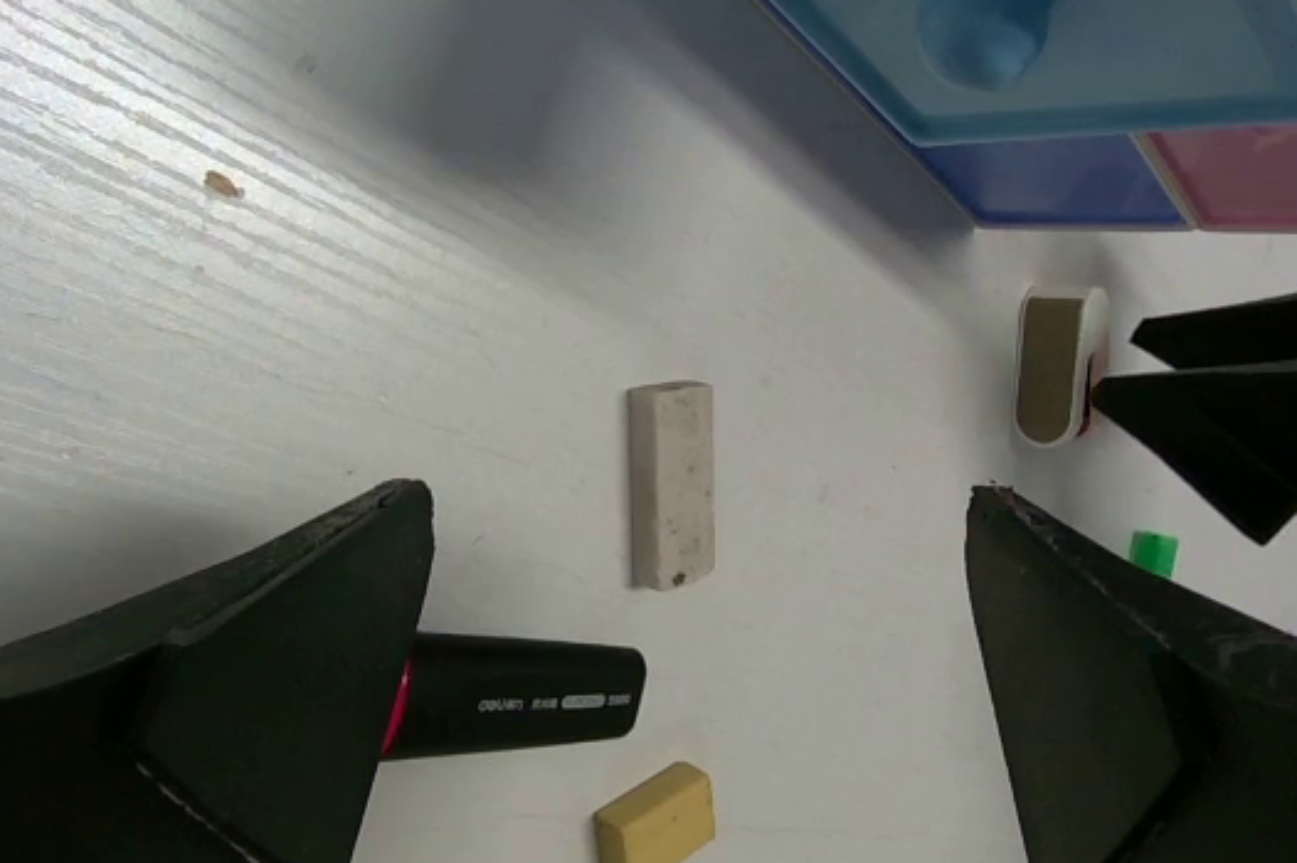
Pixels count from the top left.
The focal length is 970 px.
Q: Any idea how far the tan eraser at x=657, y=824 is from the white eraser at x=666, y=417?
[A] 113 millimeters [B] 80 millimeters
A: A
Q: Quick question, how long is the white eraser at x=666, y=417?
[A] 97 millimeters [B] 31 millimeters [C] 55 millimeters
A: C
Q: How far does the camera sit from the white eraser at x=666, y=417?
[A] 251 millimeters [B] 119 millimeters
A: A
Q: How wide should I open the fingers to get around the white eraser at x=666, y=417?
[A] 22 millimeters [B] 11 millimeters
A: A
